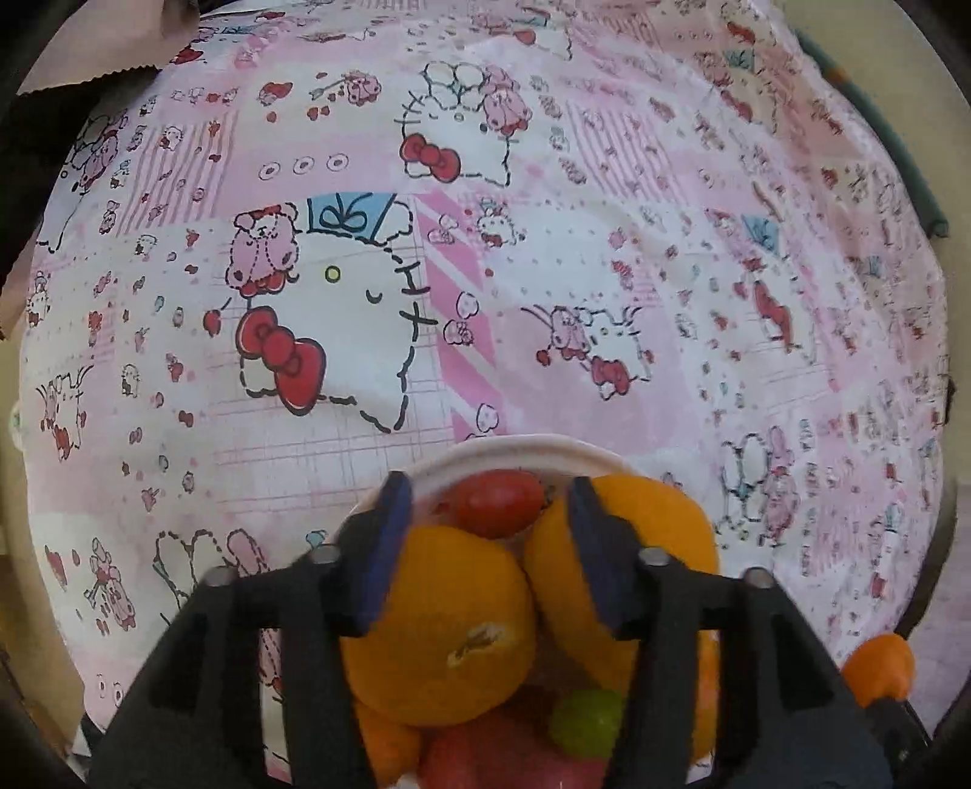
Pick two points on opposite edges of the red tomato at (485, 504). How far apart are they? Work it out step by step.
Physical size ~ 4.2 cm
Opposite edges: (439, 504), (543, 504)
Apparent size = 543 - 439 = 104 px
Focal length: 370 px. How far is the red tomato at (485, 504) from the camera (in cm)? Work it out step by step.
Depth = focal length * physical size / apparent size = 370 * 4.2 / 104 = 14.9 cm
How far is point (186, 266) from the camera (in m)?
0.149
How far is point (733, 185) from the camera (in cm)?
25.6
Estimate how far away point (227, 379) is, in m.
0.148
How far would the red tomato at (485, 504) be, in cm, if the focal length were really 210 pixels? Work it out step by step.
Depth = focal length * physical size / apparent size = 210 * 4.2 / 104 = 8.5 cm
